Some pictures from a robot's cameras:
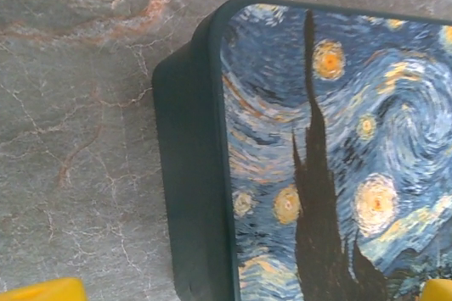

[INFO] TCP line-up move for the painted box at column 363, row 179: Right 1.5 in and up 0.7 in
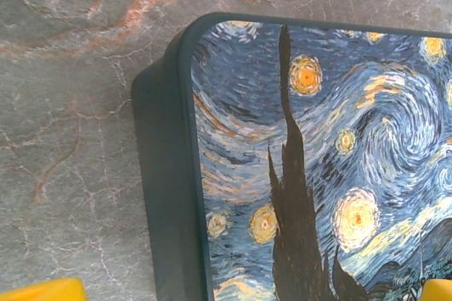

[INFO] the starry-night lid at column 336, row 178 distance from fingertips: 1.9 in
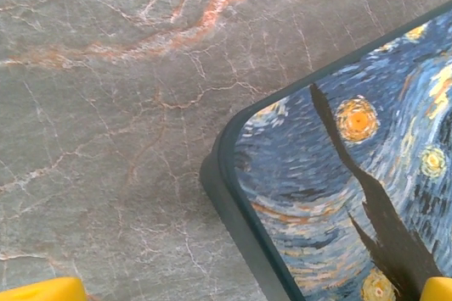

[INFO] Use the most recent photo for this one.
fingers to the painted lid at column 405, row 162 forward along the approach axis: 0.8 in
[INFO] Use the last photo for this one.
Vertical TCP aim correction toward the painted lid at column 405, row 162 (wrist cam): Up
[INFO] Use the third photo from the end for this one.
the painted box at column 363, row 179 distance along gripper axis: 1.4 in
